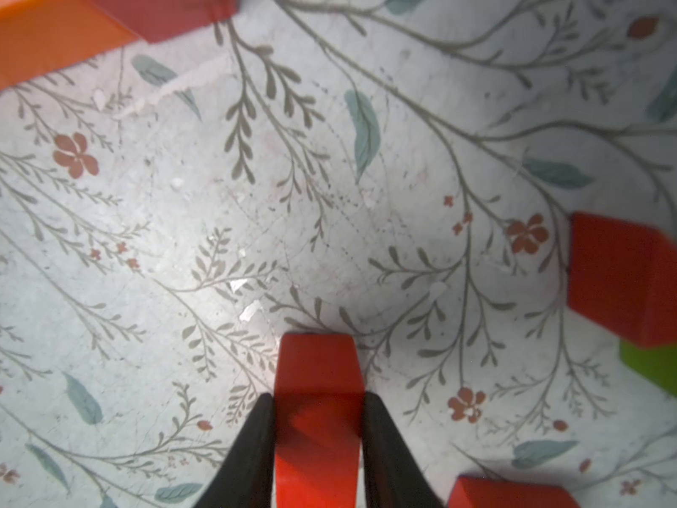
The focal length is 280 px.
Looking through the camera, the small red block at <318, 373> is about 9.2 cm away.
Comparing how far the point at <403, 304> and the point at <644, 421> are from the camera, the farther is the point at <644, 421>.
The point at <520, 36> appears at a camera distance of 9.4 cm.
In camera coordinates, the point at <433, 482> has a depth of 14.8 cm.
